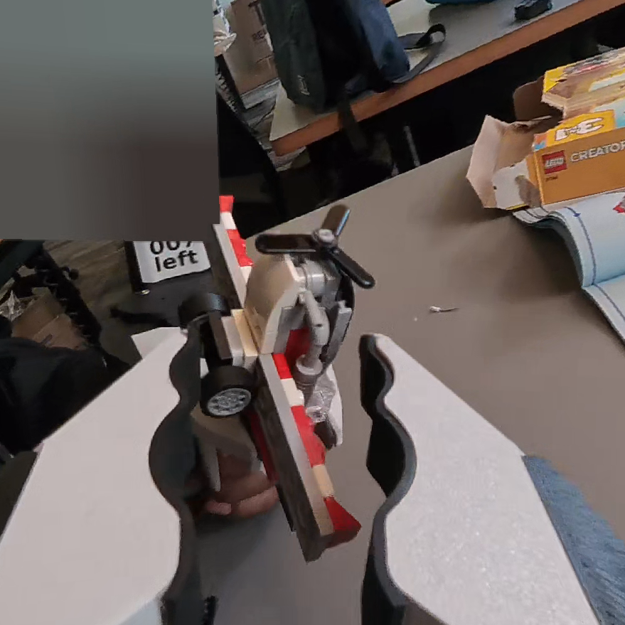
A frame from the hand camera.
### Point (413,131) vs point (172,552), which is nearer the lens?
point (172,552)

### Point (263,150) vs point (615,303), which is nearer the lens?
point (615,303)

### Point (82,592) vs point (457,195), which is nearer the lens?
point (82,592)

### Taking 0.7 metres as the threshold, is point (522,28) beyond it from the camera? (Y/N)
Y

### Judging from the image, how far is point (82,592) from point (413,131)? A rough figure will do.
1.20 metres

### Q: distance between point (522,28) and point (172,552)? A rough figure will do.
1.14 metres

